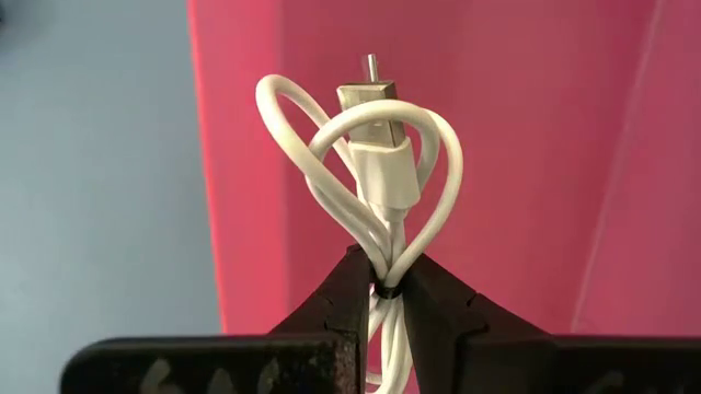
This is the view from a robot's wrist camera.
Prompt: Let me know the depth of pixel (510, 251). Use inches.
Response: 7.5 inches

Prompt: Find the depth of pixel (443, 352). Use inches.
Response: 2.8 inches

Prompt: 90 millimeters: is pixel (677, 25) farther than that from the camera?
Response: Yes

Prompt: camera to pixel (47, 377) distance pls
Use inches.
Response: 9.8 inches

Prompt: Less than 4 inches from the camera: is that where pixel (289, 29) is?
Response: No

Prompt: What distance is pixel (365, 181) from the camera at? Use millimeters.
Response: 89 millimeters

